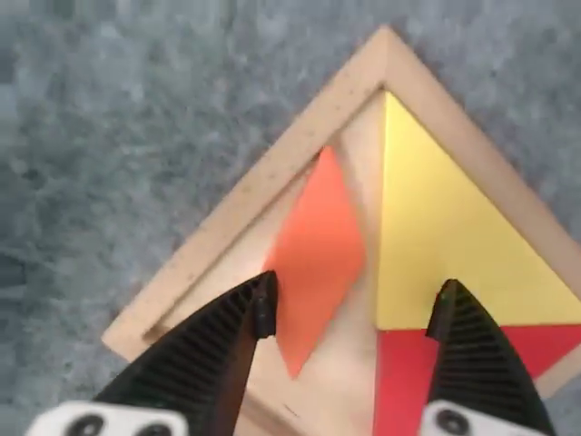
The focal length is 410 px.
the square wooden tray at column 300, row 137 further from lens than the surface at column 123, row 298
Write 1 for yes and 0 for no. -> 0
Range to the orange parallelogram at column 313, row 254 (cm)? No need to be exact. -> around 13 cm
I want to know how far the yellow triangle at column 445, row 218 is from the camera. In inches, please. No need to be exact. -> around 5 in
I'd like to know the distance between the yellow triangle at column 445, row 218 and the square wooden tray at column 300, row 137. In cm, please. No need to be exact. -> around 5 cm
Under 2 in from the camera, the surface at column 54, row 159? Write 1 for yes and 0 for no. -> 0
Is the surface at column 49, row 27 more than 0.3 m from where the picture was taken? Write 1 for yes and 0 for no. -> 0
